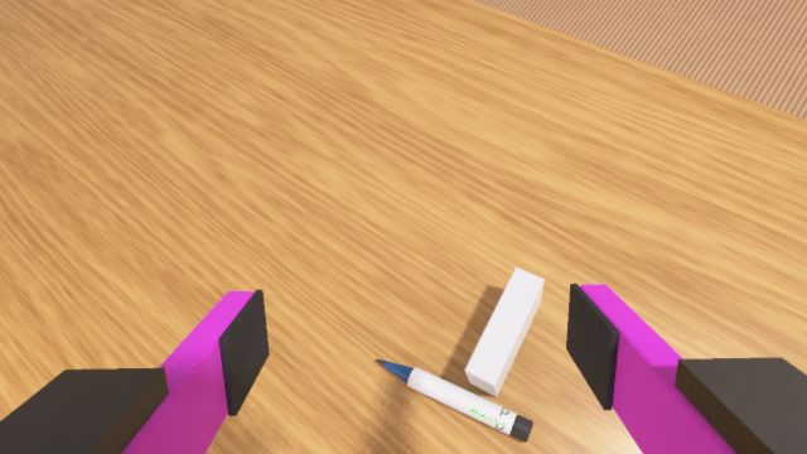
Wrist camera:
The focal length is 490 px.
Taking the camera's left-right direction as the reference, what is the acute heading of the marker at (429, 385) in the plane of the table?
26 deg
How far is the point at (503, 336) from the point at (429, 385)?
0.06 meters
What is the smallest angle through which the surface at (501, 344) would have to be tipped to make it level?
0 deg
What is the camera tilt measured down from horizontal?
61 deg
